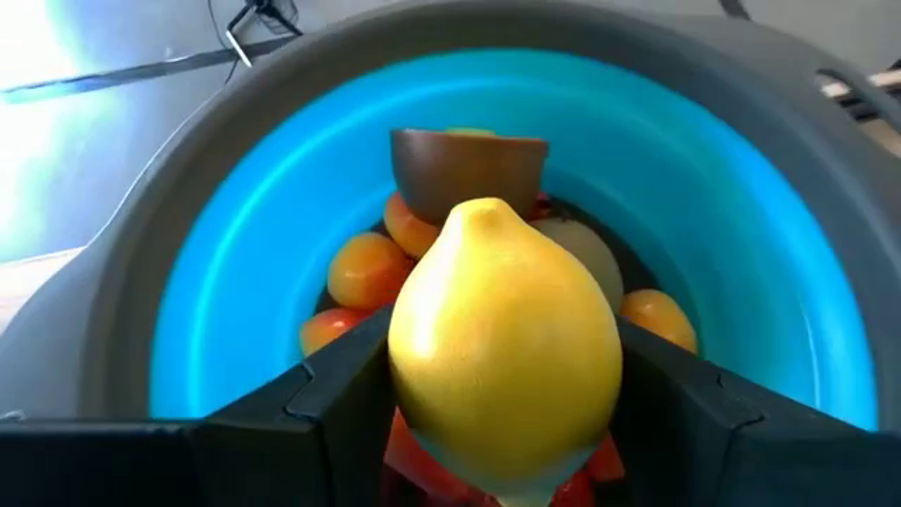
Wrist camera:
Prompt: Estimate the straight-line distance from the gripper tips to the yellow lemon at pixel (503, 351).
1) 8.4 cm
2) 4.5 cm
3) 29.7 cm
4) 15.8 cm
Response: 2) 4.5 cm

